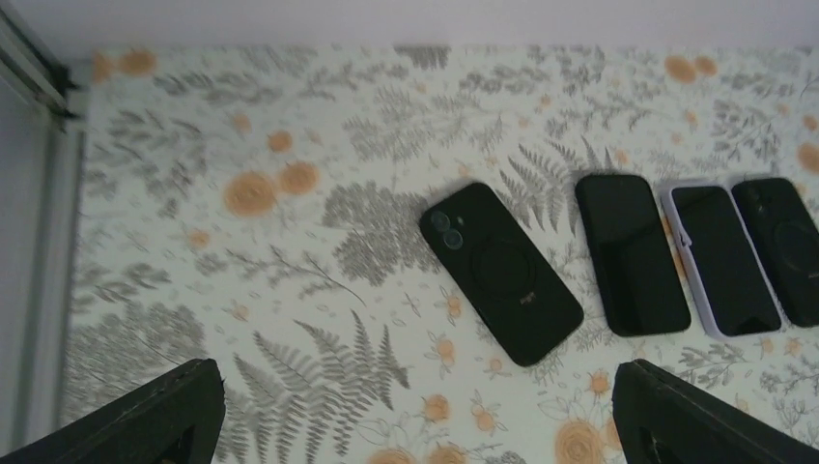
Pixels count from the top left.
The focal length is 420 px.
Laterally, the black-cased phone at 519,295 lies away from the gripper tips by 83 mm to the right.
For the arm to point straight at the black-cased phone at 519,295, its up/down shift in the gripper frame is 119 mm down.
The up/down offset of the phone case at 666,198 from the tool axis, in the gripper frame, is 71 mm down.
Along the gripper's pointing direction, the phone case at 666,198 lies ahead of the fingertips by 312 mm.
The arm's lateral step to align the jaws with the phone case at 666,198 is 244 mm to the right.
